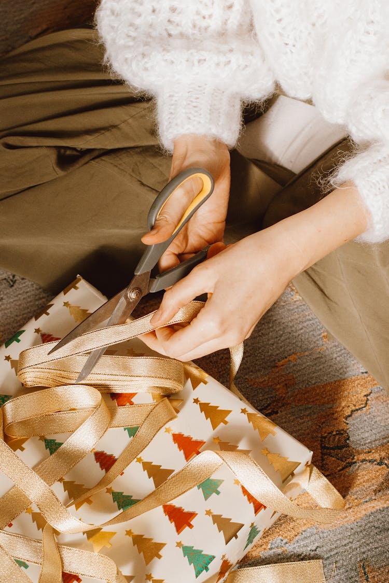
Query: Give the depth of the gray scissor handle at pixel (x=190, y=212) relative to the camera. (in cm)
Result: 62.9 cm
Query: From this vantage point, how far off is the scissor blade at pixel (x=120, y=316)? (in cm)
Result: 62.4 cm
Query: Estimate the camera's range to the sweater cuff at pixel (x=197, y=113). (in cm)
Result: 66.3 cm
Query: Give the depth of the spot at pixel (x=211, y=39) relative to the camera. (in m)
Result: 0.652 m
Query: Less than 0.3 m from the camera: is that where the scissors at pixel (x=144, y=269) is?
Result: No
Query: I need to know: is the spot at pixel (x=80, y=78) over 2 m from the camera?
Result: No
